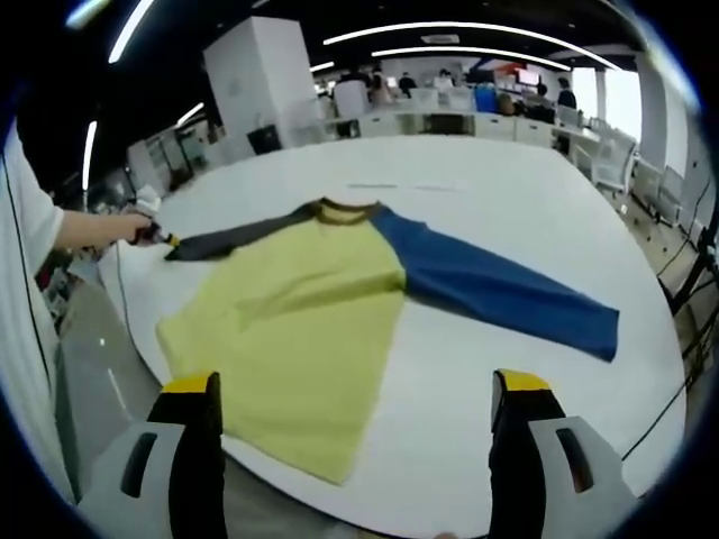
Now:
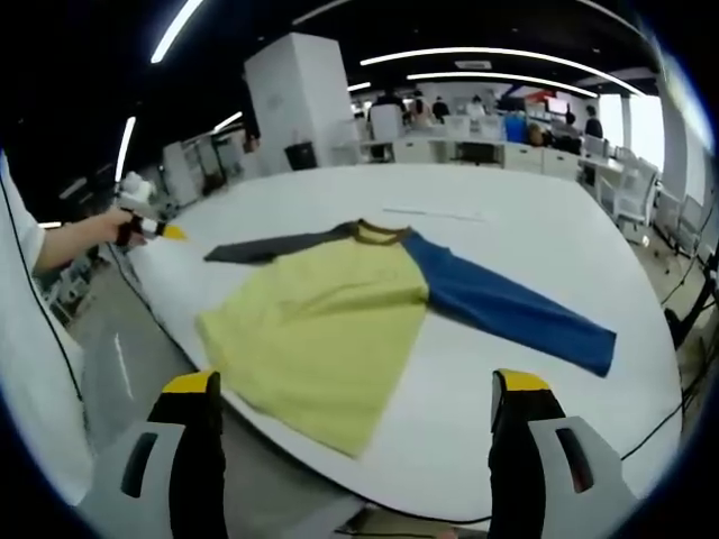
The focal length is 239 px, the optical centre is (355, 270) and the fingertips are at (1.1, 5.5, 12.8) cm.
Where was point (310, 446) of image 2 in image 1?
[288, 473]
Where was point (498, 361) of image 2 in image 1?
[489, 351]
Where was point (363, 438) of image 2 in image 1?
[346, 461]
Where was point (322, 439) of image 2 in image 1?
[301, 465]
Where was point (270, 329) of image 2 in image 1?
[233, 334]
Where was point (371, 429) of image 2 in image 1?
[354, 448]
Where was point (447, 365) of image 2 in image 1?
[433, 364]
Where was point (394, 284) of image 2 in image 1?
[366, 270]
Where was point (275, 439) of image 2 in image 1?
[248, 465]
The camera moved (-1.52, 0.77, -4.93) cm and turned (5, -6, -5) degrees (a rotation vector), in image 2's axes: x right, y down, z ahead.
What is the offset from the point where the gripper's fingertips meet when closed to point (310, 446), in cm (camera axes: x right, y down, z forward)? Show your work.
Match in image 1: (288, 473)
Lens distortion: too large to triangulate
Estimated depth ≈ 19.1 cm
Right of the camera ≈ -4.6 cm
Down from the camera ≈ 18.0 cm
Offset = (right, down, depth) − fingertips = (-4.6, 18.0, 19.1) − (1.1, 5.5, 12.8) = (-5.7, 12.5, 6.3) cm
If I closed now, would that point be between the fingertips? no
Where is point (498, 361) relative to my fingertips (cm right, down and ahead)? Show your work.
Match in image 1: (489, 351)
Lens distortion: large, but it has little effect on this depth
With the camera's turn undone = (489, 351) rotated by (-5, 6, 5) degrees = (521, 396)
Disparity in y = 396 − 361 = 35 px
Pixels from centre = 396 − 270 = 126 px
Depth = (focal length × move down − pixels from centre × move ahead) / disparity = (239 × 0.77 − 126 × (-4.93)) / 35 = (184.03 − (-621.18)) / 35 = 805.21 / 35 = 23.0 cm
Right of the camera ≈ 16.8 cm
Down from the camera ≈ 10.7 cm
Offset = (right, down, depth) − fingertips = (16.8, 10.7, 23.0) − (1.1, 5.5, 12.8) = (15.7, 5.2, 10.2) cm
If I closed now, would that point be between the fingertips? no
